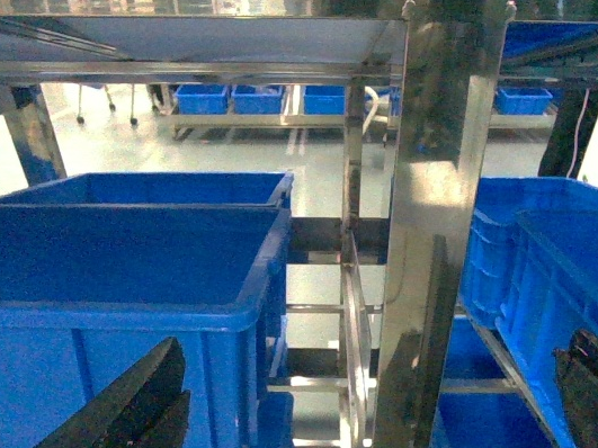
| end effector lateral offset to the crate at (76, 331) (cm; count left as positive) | 20 |
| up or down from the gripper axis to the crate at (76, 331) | down |
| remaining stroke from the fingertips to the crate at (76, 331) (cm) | 19 |
